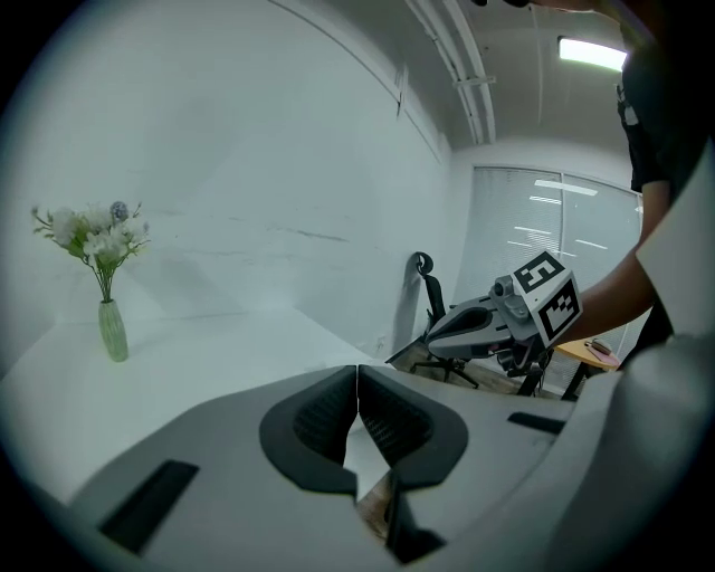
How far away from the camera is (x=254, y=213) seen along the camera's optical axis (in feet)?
1.743

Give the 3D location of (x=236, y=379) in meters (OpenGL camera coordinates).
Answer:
(-0.259, -0.196, -0.279)

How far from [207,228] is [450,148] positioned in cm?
301.3

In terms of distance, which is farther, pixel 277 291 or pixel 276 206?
pixel 277 291

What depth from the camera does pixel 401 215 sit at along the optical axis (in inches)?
49.80

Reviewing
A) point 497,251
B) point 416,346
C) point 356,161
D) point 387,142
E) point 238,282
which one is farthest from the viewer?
point 416,346

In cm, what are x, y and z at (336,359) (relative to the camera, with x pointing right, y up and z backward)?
(-6.4, -20.2, -44.0)

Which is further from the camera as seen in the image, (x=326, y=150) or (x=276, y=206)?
(x=326, y=150)

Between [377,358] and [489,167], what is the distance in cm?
287.8

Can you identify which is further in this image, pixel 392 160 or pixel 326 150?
pixel 392 160

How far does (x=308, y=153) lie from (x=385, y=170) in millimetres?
609

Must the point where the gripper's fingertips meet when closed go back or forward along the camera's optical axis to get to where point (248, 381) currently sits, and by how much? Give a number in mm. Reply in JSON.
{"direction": "forward", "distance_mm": 176}

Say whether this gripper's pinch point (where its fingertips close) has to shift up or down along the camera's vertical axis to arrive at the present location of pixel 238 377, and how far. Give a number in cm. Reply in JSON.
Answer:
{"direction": "down", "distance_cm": 14.1}

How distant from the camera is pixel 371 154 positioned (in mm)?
888

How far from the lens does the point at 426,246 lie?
173.8 centimetres

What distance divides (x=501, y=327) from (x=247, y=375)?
456 mm

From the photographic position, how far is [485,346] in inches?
6.47

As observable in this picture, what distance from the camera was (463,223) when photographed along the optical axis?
2.033 meters

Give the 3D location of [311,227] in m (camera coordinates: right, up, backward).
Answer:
(-0.222, 0.267, -0.727)

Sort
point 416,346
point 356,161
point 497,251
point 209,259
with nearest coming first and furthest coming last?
point 209,259 < point 356,161 < point 497,251 < point 416,346

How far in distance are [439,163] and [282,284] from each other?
218.5 centimetres

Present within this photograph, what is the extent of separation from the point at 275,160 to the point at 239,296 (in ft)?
1.791

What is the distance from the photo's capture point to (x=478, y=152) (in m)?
1.745

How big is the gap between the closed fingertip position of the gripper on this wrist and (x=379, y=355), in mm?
1591

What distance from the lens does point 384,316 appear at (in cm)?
144.1

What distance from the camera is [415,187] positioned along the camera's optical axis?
4.391ft

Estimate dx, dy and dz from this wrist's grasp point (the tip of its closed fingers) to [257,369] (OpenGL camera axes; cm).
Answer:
(-24.2, -13.8, -21.8)
